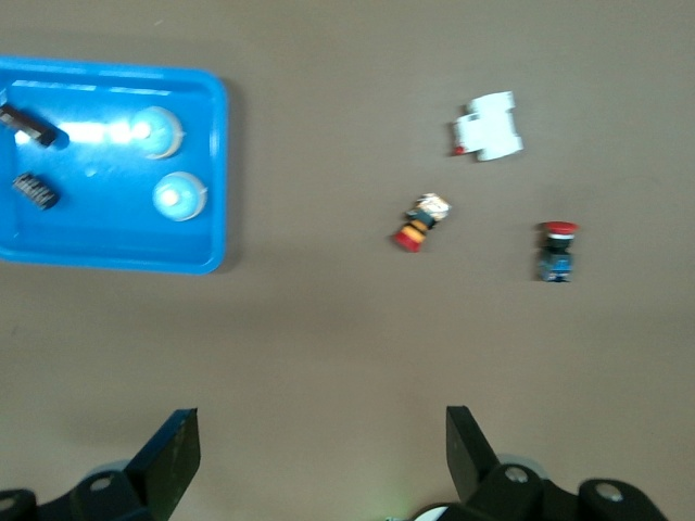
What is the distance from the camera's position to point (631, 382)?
0.619m

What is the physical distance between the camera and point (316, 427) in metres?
0.648

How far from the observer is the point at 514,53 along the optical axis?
0.535 m

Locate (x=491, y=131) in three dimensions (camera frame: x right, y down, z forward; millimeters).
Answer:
(176, -163, 522)

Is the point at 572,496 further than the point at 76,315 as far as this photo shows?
No

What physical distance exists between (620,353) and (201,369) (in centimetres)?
62.2

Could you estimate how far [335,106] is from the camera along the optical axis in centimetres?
55.4

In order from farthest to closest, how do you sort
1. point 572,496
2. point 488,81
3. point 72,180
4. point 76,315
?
1. point 76,315
2. point 72,180
3. point 488,81
4. point 572,496

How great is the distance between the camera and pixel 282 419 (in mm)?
647

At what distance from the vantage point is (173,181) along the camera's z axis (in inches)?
21.40

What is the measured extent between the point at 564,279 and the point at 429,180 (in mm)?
223

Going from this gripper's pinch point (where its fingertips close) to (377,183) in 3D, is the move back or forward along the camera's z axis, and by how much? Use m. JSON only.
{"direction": "forward", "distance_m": 0.408}

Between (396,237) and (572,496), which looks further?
(396,237)

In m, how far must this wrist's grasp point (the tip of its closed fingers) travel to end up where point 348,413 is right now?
0.507

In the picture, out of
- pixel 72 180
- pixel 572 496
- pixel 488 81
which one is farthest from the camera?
pixel 72 180

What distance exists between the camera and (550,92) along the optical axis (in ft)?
1.781

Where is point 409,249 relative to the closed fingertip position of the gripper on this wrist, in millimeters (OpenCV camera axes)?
(90, -77, 392)

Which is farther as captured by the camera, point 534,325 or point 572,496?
point 534,325

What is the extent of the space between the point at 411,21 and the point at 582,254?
0.390m

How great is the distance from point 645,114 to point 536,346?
344mm

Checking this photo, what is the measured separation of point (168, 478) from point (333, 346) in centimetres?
50.1

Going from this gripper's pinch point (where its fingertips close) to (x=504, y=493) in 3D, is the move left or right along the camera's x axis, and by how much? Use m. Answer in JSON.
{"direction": "right", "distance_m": 0.047}

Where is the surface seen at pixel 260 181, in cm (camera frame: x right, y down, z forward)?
(-12.3, -11.0, 57.6)

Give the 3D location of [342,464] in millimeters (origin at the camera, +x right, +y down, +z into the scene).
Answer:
(-11, 318, 659)

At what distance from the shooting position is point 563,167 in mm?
561

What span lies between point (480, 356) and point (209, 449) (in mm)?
446

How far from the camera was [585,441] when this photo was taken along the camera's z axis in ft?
2.100
